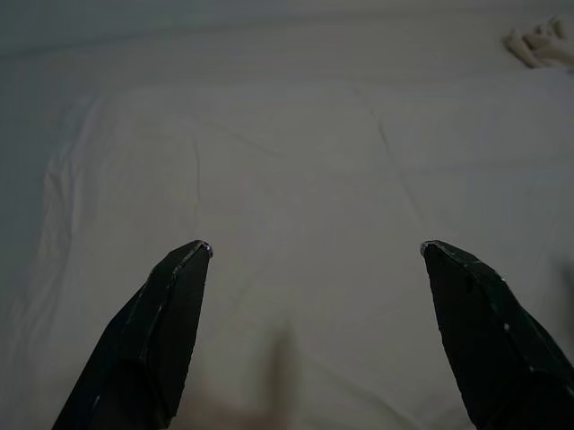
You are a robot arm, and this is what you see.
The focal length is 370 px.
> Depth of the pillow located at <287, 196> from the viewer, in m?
0.312
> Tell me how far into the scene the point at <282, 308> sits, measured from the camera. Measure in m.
0.256
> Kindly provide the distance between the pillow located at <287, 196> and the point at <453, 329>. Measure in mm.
231
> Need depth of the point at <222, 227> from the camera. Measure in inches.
11.5
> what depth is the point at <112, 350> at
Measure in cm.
6.5
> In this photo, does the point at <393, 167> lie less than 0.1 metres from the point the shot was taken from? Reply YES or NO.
NO
